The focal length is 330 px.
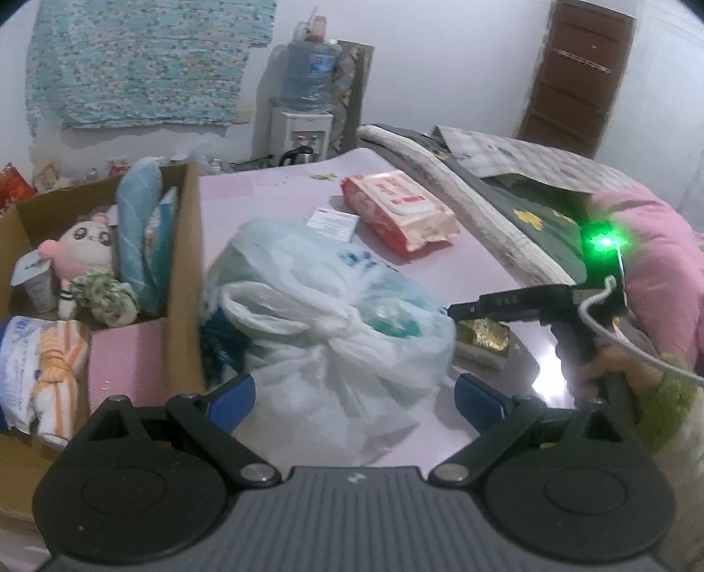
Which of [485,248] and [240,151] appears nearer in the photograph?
[485,248]

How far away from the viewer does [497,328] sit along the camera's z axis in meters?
0.310

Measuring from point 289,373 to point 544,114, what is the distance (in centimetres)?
303.2

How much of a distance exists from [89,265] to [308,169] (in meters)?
0.485

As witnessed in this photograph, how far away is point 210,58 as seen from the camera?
1209 mm

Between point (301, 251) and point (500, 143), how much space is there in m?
0.812

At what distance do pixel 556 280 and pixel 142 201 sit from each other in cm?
55.3

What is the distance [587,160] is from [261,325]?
1212 millimetres

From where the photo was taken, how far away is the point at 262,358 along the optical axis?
21.3 centimetres

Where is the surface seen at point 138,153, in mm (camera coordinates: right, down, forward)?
(-1168, -792, 1356)

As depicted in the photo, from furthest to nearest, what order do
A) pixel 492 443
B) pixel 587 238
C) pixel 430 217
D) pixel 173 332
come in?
pixel 430 217 → pixel 587 238 → pixel 173 332 → pixel 492 443

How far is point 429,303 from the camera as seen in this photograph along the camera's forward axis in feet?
0.902

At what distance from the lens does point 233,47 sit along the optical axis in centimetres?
122.5

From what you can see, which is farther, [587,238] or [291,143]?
[291,143]

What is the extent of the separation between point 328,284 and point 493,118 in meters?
2.716

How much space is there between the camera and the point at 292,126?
148.8cm

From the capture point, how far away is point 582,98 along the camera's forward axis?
5.835ft

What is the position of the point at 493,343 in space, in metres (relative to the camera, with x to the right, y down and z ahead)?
(0.136, 0.042, 0.305)

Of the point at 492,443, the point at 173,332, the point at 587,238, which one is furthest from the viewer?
the point at 587,238

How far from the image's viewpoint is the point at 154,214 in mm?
314

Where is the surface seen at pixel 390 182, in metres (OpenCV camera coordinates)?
(0.057, -0.193, 0.514)

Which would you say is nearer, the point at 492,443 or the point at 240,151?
the point at 492,443

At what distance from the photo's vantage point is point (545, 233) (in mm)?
548
